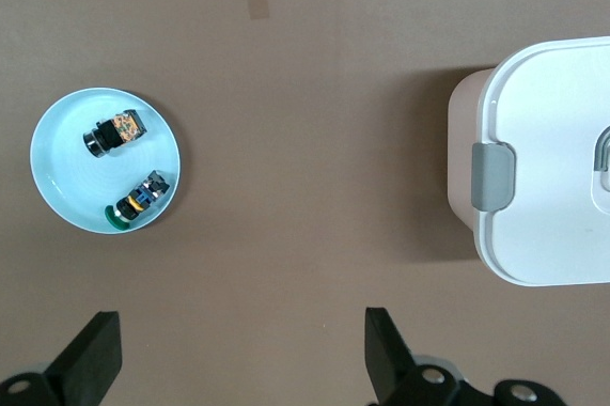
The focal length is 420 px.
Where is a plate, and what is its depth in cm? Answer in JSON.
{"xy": [79, 183], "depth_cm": 53.2}
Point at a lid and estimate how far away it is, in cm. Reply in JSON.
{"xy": [540, 169], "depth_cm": 38.2}
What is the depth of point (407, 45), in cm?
51.0
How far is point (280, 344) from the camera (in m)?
0.584
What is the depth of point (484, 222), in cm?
39.5
